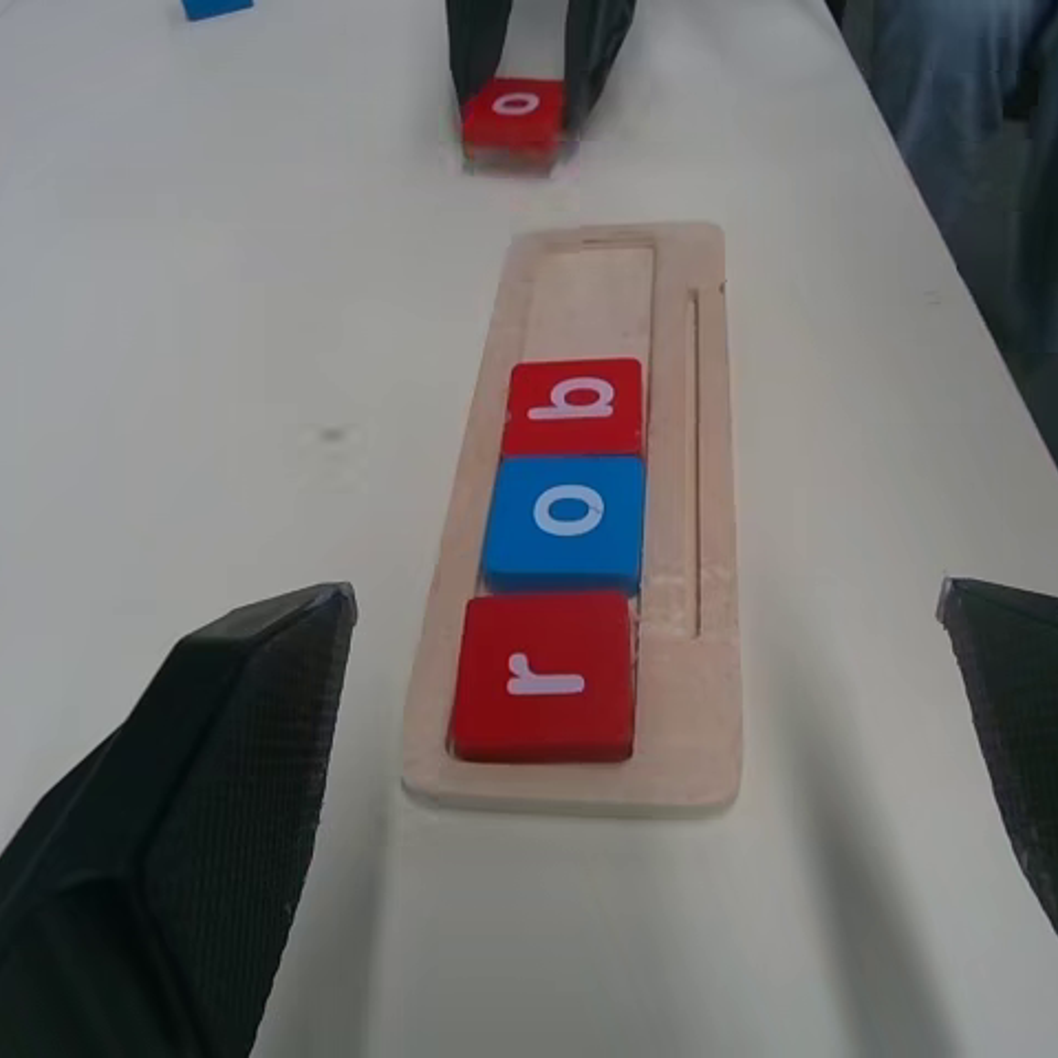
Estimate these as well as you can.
the long pale wooden tray at pixel 587,292 - width = 58 mm
the long pale wooden tray at pixel 587,292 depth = 221 mm
